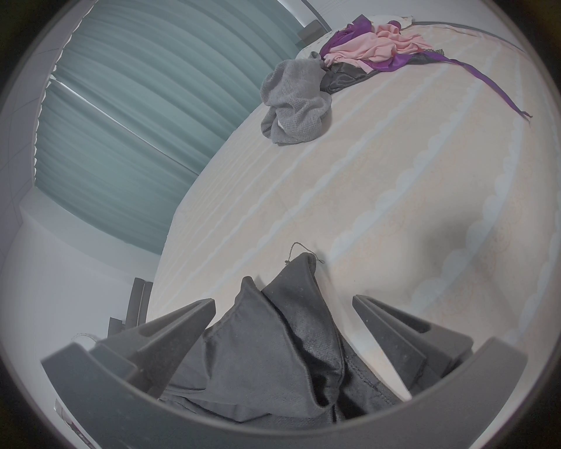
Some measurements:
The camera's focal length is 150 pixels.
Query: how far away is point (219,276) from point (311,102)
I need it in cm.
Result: 32.3cm
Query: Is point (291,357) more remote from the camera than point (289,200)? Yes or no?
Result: no
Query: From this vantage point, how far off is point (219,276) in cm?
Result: 24.3cm
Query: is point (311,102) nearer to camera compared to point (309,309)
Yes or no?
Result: no
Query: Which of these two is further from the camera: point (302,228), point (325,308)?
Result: point (302,228)
